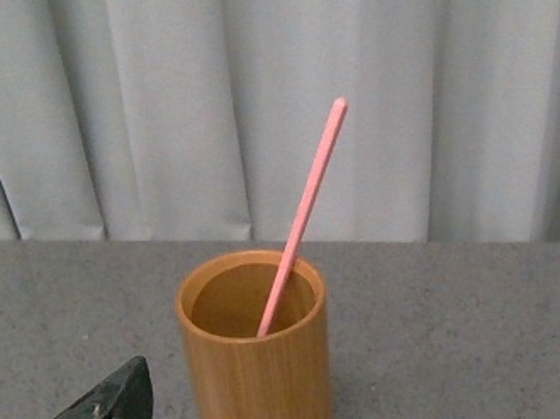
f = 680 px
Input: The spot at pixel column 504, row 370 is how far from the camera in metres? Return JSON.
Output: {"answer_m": 0.48}
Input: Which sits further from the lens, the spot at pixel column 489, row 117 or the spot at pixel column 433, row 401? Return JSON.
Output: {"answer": "spot at pixel column 489, row 117"}
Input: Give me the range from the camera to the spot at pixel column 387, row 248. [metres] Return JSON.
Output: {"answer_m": 0.63}
